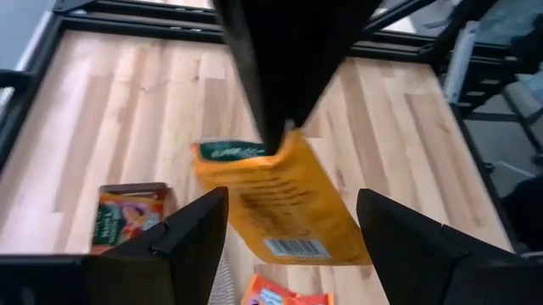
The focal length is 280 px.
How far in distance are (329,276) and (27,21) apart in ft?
2.068

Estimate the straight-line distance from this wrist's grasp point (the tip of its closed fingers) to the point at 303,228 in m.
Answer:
0.011

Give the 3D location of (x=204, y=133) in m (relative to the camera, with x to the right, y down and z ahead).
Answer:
(-0.107, -0.033, 0.427)

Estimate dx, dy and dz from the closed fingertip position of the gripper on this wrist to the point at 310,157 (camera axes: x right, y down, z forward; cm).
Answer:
(0.2, -1.8, -2.0)

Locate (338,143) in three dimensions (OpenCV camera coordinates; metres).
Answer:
(0.110, -0.019, 0.462)

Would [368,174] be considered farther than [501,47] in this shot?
No

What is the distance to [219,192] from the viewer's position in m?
0.098

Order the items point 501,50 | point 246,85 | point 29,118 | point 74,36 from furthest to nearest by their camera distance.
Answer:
point 501,50, point 74,36, point 29,118, point 246,85

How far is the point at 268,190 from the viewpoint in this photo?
104mm

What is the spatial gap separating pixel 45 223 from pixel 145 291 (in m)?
0.382

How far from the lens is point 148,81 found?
1.489ft

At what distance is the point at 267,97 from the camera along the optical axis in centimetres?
7.8

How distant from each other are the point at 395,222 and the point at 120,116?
17.17 inches

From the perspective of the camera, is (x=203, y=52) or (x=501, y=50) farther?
(x=501, y=50)

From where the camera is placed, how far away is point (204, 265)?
0.078 metres

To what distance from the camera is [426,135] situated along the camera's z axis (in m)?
0.505

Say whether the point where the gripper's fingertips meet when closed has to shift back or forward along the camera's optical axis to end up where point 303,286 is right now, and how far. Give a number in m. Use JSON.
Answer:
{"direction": "forward", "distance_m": 0.237}

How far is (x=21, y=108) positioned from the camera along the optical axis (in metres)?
0.383

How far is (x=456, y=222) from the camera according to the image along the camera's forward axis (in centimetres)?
42.8

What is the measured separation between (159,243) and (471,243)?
73mm

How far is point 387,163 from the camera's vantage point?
460 mm

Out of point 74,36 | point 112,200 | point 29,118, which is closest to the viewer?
point 112,200

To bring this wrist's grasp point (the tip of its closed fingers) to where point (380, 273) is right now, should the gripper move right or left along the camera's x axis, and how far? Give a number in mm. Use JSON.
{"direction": "right", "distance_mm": 25}

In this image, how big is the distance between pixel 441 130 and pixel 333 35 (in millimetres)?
541

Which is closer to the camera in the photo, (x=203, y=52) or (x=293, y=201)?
(x=293, y=201)

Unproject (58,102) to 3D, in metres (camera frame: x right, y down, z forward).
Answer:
(-0.323, -0.079, 0.408)
